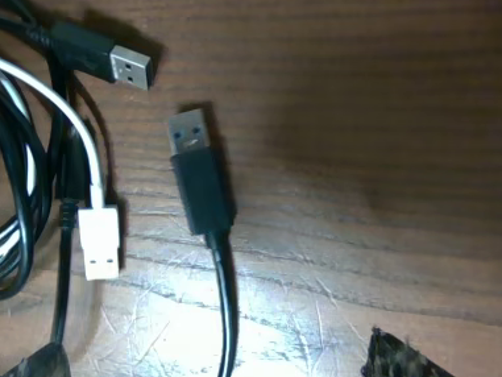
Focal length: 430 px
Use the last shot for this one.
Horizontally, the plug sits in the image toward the left.
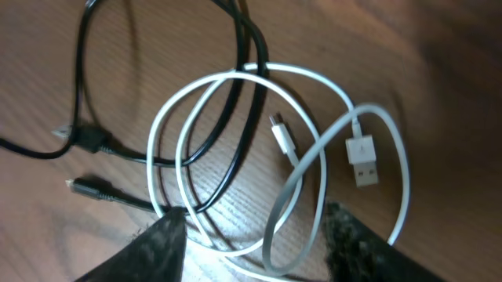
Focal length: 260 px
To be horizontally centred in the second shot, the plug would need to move left.
